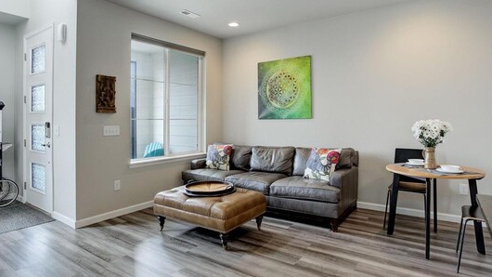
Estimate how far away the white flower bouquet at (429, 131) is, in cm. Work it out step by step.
Edges: (411, 129), (451, 129)
Actual size: about 38.0 cm
Apparent size = 451 - 411 = 40 px
Focal length: about 300 px
Distance = focal length * actual size / apparent size = 300 * 38.0 / 40 = 285.0 cm
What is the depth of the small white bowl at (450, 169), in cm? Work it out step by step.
Edges: (439, 168), (462, 169)
Actual size: about 19.9 cm
Apparent size = sqrt((462 - 439)^2 + (169 - 168)^2) = 23 px
Distance = focal length * actual size / apparent size = 300 * 19.9 / 23 = 259.6 cm
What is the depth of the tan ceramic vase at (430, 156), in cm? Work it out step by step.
Edges: (429, 146), (430, 169)
Actual size: about 21.4 cm
Apparent size = sqrt((430 - 429)^2 + (169 - 146)^2) = 23 px
Distance = focal length * actual size / apparent size = 300 * 21.4 / 23 = 279.1 cm
